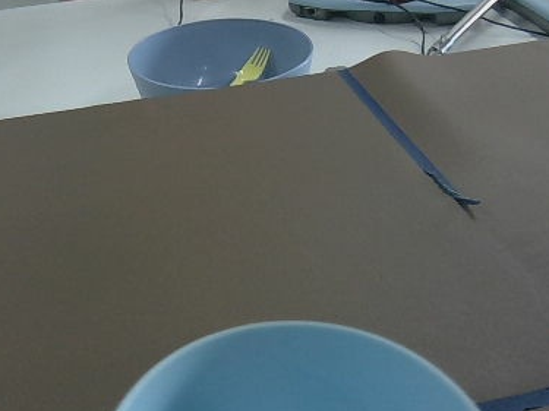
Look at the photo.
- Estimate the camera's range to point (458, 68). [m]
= 0.646
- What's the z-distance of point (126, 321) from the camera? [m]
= 0.378
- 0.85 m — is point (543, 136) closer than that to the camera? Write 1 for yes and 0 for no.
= 1
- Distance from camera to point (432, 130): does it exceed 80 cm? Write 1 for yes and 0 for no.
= 0
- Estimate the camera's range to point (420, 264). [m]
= 0.412
